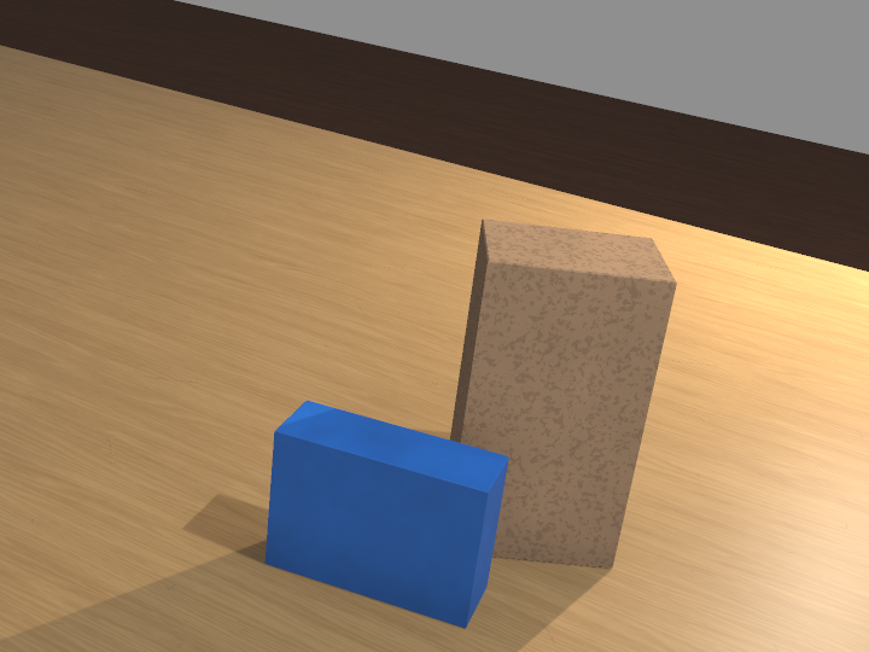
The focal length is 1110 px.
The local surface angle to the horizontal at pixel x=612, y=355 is 90°.
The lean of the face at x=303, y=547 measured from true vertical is 0°.
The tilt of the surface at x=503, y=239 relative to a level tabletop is 0°.
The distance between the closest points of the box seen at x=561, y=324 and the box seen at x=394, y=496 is 2 centimetres.
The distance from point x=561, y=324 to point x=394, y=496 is 13 centimetres.
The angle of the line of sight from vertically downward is 66°.
